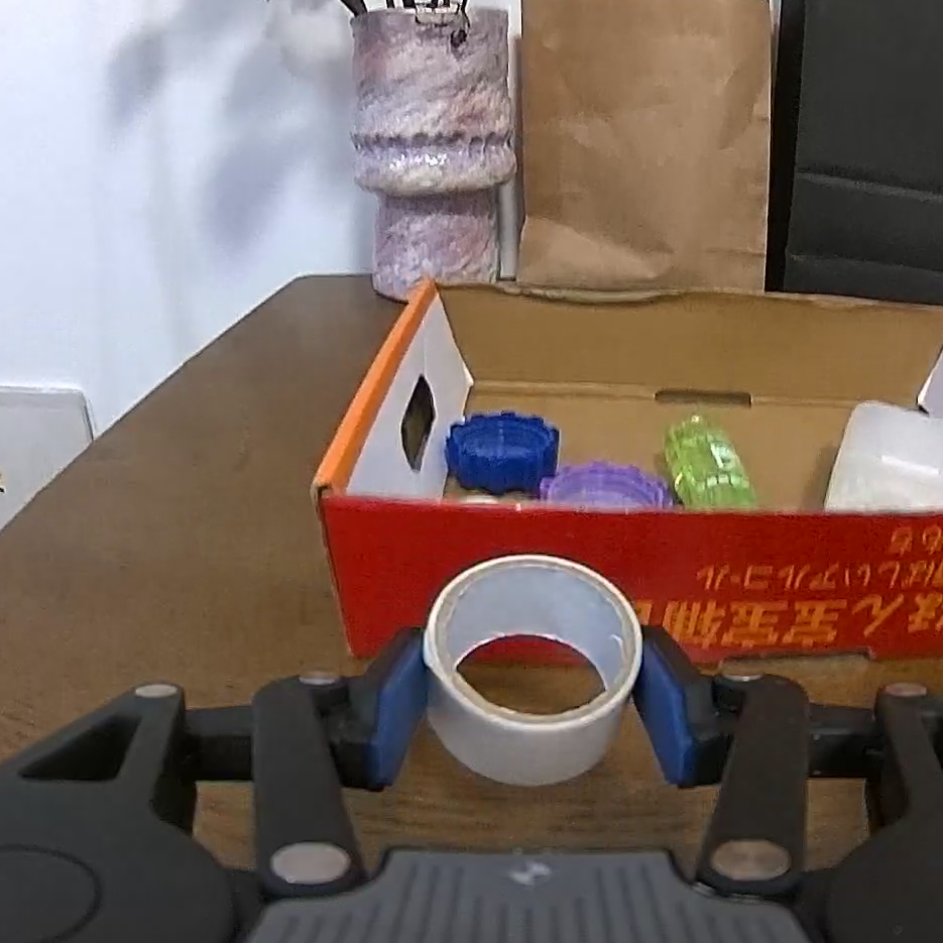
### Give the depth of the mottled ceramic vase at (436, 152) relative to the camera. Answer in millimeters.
The camera is 540 millimeters from the mottled ceramic vase at (436, 152).

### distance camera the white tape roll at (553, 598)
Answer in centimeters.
I'd estimate 16.4 centimeters.

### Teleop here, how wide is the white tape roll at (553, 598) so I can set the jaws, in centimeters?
4.0 centimeters

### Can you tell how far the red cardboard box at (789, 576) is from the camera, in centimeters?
Its depth is about 23.5 centimeters.

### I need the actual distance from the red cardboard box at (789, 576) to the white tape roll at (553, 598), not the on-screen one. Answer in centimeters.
Best guess: 10.6 centimeters.

